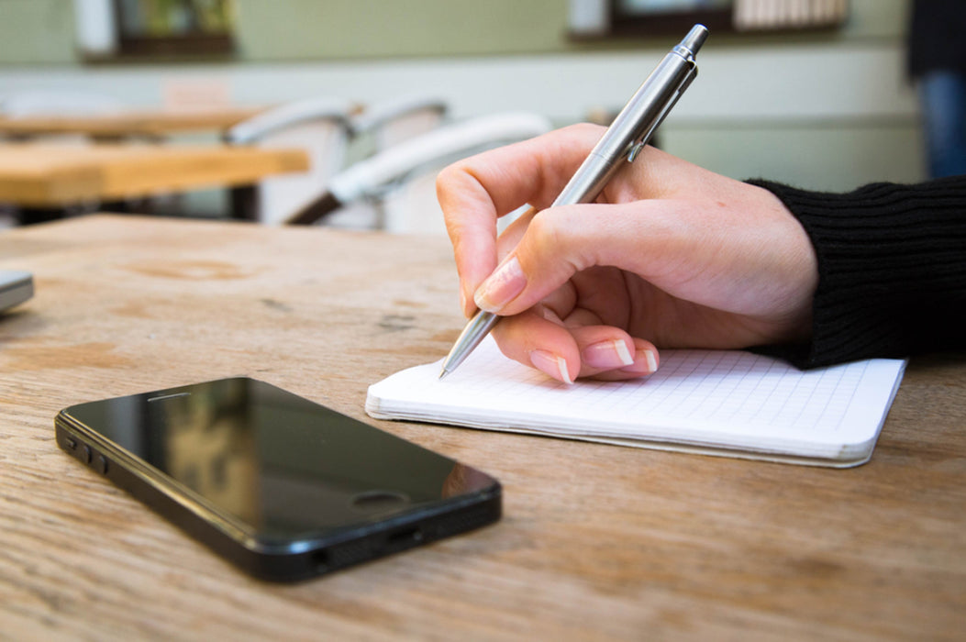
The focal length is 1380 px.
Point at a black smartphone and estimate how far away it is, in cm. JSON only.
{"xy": [274, 474], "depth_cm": 30.2}
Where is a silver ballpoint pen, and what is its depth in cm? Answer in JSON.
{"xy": [607, 158], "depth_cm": 39.4}
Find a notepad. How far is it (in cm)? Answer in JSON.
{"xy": [663, 403], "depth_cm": 35.9}
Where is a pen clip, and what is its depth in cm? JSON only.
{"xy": [660, 116], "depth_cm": 39.6}
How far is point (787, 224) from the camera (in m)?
0.400
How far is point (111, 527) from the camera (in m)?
0.299
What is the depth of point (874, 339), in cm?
40.6
